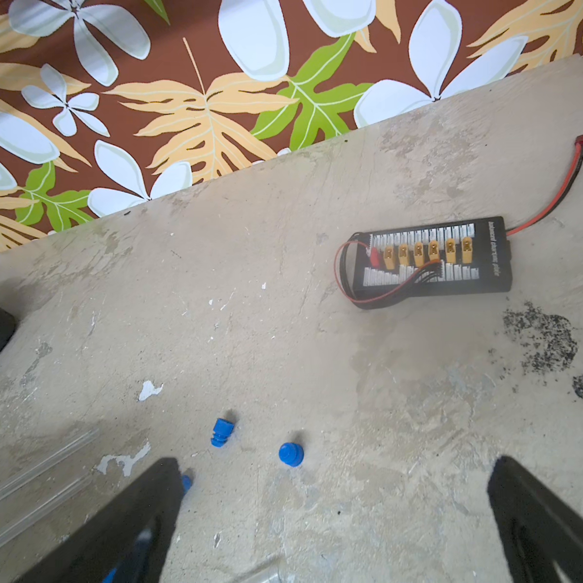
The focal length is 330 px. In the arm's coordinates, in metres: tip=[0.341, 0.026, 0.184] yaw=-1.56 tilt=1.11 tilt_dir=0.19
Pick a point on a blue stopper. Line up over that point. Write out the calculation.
Blue stopper: at (291, 450)
Going straight down, the gripper lands at: (414, 513)
Gap right in the picture ~ -0.090 m
Gap up in the picture ~ 0.040 m
Picture right, in the arm's axes = (cos(yaw), sin(yaw)) = (cos(-1.56), sin(-1.56)) = (0.011, -1.000)
Picture up, in the arm's axes = (-sin(yaw), cos(yaw)) = (1.000, 0.011)
Move = gap right * picture right + gap up * picture up = -0.090 * (0.011, -1.000) + 0.040 * (1.000, 0.011) = (0.039, 0.090) m
Target = tip + move = (0.341, 0.026) + (0.039, 0.090) = (0.380, 0.116) m
Length of the move = sqrt(0.039**2 + 0.090**2) = 0.098 m
Already lined up (within 0.02 m)? 0.098 >= 0.02, so no
